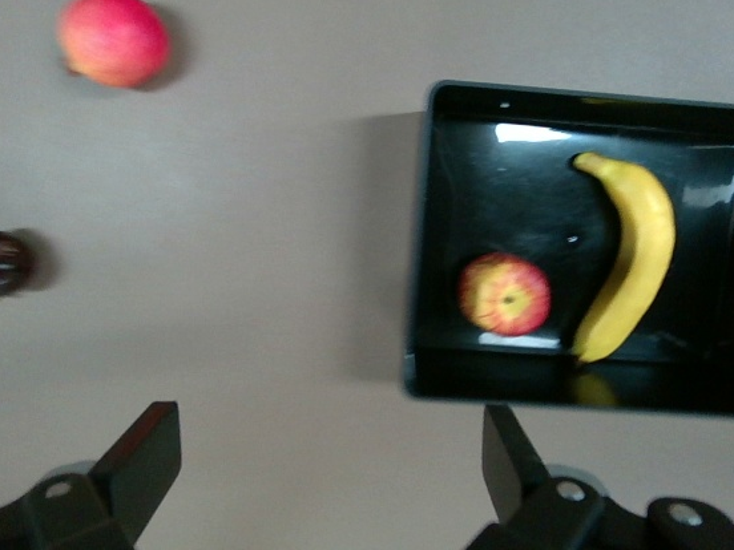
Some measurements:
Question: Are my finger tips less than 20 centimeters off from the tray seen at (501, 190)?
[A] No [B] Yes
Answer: [A] No

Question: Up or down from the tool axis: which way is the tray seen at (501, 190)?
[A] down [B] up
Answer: [B] up

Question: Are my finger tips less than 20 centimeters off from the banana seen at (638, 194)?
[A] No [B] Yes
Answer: [A] No

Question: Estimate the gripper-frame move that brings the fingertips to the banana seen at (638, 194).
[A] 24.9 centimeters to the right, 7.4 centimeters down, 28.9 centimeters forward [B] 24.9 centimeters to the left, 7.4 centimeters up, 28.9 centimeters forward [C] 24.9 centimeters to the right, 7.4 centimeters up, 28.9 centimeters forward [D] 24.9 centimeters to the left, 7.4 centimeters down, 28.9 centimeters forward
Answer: [C] 24.9 centimeters to the right, 7.4 centimeters up, 28.9 centimeters forward

